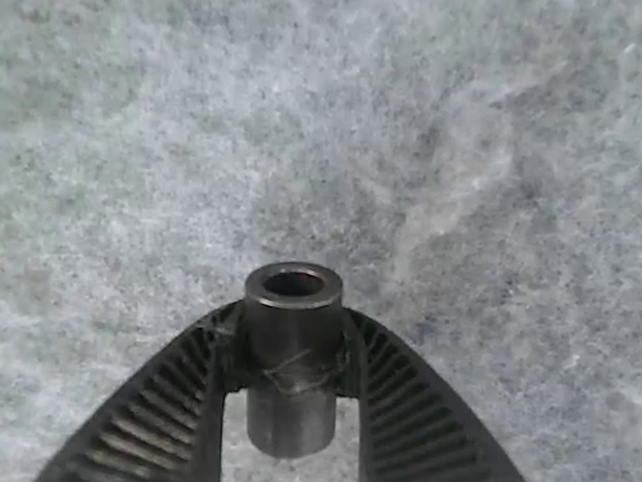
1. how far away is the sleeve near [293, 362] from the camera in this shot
Roughly 4.3 inches.
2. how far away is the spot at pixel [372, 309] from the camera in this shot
Roughly 5.4 inches.
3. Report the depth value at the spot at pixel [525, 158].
Roughly 5.1 inches.
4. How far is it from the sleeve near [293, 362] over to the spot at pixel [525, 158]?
Roughly 2.7 inches.
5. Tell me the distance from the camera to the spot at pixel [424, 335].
Roughly 5.4 inches.
